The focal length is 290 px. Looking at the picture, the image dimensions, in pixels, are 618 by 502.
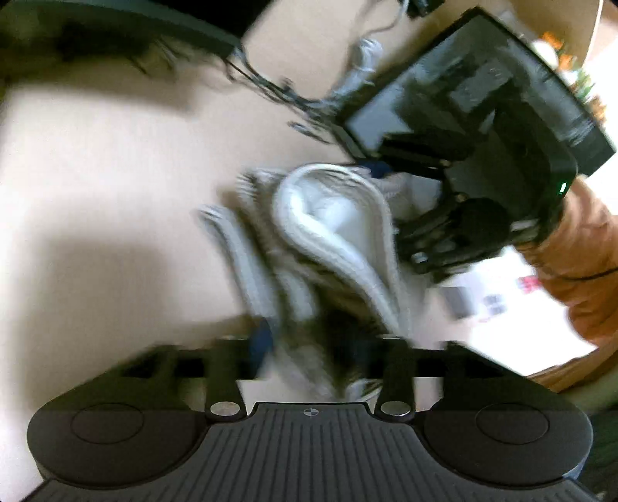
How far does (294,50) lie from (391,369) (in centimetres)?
47.6

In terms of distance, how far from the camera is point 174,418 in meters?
0.055

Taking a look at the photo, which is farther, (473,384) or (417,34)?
(417,34)

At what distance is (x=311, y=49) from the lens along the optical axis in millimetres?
375

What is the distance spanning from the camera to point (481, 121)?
0.324 metres

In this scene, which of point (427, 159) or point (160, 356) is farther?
point (427, 159)

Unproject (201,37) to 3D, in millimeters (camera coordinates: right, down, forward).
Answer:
(-69, -158, 143)

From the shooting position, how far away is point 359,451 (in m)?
0.048

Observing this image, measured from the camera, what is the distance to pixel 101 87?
0.154m

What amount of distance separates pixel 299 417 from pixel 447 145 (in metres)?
0.221

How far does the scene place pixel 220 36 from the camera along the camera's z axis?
0.154m

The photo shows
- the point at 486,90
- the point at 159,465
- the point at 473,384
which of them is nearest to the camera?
the point at 159,465

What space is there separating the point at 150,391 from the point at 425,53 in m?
0.540

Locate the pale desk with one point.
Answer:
(97, 162)

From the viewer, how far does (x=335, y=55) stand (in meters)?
0.398

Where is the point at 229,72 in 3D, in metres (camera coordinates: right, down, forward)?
(-0.106, -0.286, 0.345)

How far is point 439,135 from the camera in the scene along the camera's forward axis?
19.8 centimetres

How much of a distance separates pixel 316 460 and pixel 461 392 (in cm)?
4.3

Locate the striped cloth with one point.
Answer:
[332,239]
